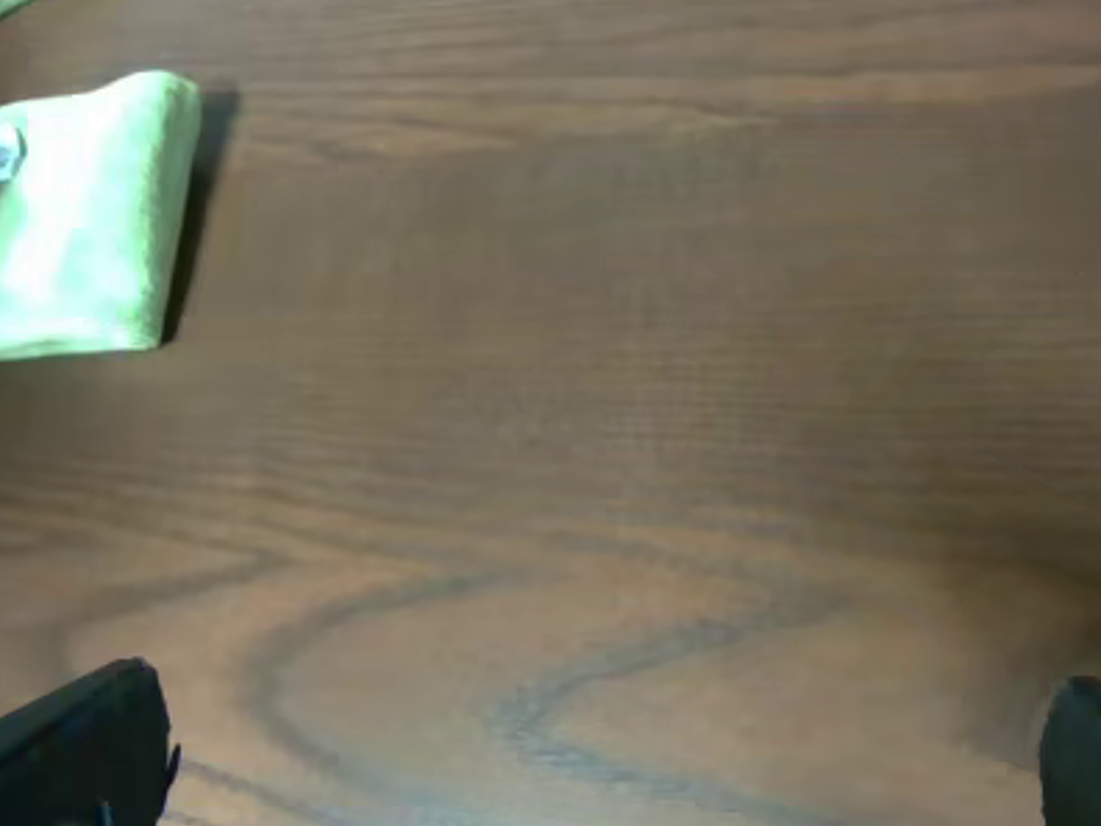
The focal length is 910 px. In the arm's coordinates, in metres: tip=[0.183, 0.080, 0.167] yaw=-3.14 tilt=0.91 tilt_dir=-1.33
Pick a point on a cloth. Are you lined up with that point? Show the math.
Cloth: pixel (29, 276)
Spot straight below the gripper: (790, 807)
Gap right in the image ≈ -0.288 m
Gap up in the image ≈ 0.199 m
Image right, in the arm's axes = (cos(yaw), sin(yaw)) = (cos(-3.14), sin(-3.14)) = (-1.000, -0.002)
Image up, in the arm's axes = (-sin(yaw), cos(yaw)) = (0.002, -1.000)
Move = gap right × image right + gap up × image up = -0.288 × (-1.000, -0.002) + 0.199 × (0.002, -1.000) = (0.288, -0.198) m
Goal = tip + move = (0.183, 0.080) + (0.288, -0.198) = (0.471, -0.118) m
Length of the move = √(0.288² + (-0.198)²) = 0.349 m
Lined up (within 0.02 m)? 0.349 ≥ 0.02, so no
